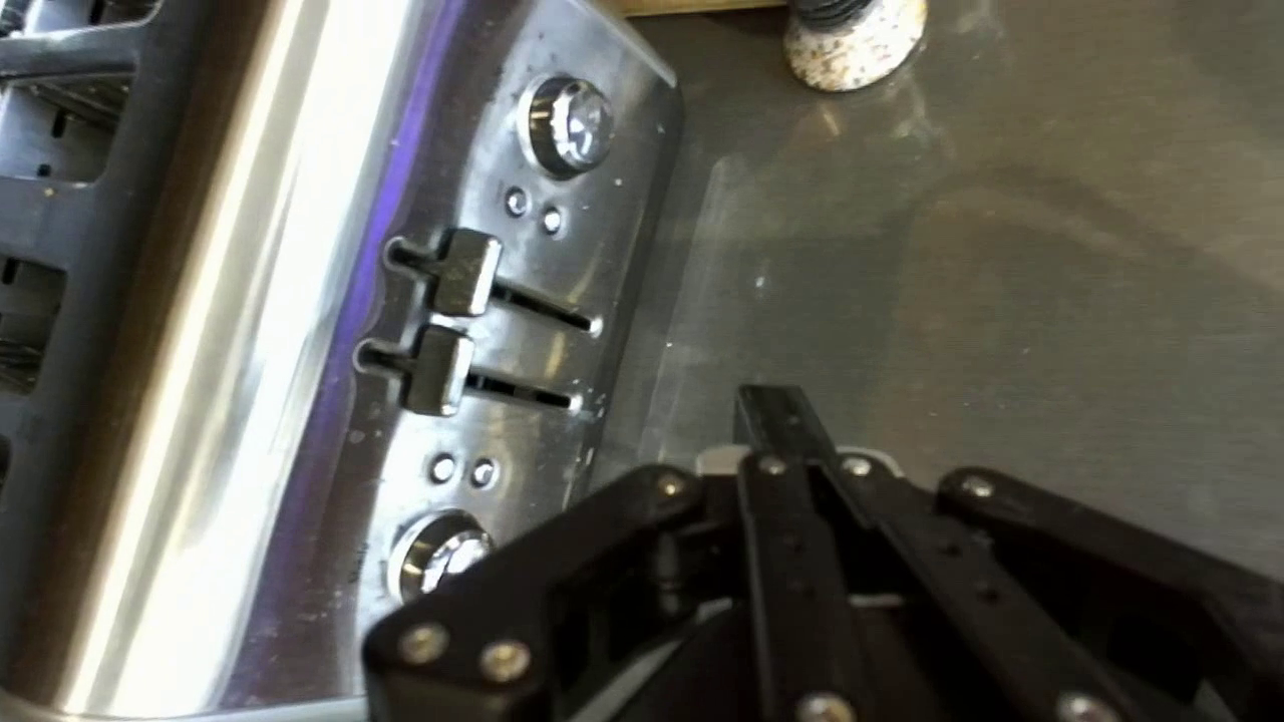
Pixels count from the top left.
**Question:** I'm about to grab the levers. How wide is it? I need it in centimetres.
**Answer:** To grasp the levers, the gripper must open about 2.0cm.

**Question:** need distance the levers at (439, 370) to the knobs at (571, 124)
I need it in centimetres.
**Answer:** Measured in 3D, the distance from the levers to the knobs is 10.6cm.

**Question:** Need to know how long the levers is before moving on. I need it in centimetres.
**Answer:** The estimated length of the levers is 2.9cm.

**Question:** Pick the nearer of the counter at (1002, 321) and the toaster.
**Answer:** The counter and the toaster differ in depth, and the closer of them is the toaster.

